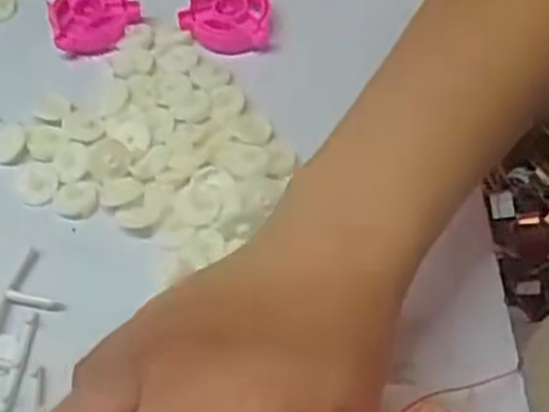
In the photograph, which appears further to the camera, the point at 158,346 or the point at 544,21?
the point at 544,21

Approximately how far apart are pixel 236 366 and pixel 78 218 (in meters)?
0.194

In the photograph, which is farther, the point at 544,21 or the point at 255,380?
the point at 544,21

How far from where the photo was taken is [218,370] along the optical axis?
24.8 cm

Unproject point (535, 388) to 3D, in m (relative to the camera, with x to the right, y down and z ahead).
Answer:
(0.136, 0.095, 0.422)

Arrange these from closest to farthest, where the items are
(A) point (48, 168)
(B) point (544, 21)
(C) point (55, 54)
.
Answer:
(B) point (544, 21)
(A) point (48, 168)
(C) point (55, 54)

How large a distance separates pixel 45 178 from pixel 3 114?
0.057 metres

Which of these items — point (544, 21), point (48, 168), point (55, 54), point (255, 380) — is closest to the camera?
point (255, 380)

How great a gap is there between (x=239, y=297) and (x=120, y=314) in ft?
0.452

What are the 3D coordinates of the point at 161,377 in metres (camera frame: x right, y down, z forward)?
(-0.036, 0.055, 0.255)

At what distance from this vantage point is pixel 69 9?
0.486 m

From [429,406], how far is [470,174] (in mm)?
92

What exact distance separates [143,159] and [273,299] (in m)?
0.192

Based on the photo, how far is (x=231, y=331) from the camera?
252 millimetres

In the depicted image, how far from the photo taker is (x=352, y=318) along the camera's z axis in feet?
0.879

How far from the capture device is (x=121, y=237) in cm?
40.4

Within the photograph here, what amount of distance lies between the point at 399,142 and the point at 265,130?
0.148 metres

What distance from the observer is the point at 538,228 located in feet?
2.672

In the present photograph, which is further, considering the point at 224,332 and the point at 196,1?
the point at 196,1

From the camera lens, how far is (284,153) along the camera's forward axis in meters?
0.441

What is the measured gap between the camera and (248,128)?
0.441 meters

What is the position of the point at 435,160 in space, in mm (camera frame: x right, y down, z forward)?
(60, -17, 306)

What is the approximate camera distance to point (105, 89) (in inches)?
18.36
